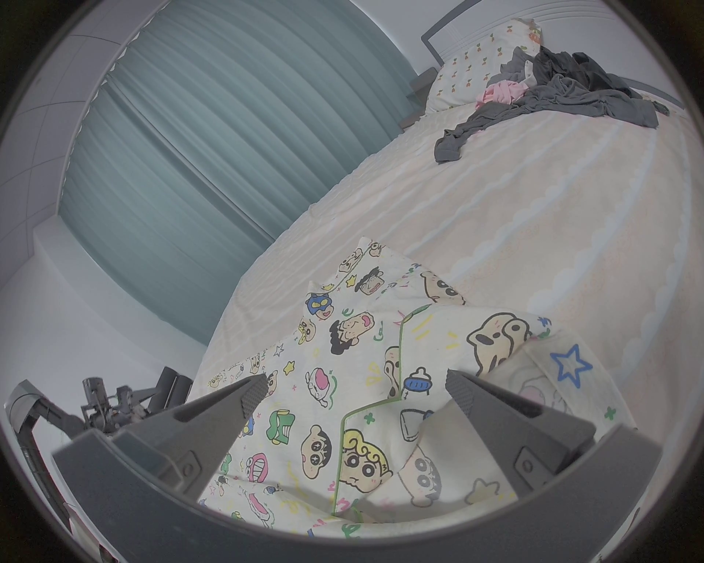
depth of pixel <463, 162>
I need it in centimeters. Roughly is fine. 29cm.
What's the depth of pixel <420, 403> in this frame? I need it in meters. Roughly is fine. 0.11m.
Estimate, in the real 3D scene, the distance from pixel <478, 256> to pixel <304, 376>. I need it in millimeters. 245mm.
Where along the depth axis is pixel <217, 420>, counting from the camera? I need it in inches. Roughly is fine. 2in.
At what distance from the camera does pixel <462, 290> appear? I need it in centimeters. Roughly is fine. 16cm.
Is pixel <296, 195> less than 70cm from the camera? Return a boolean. False
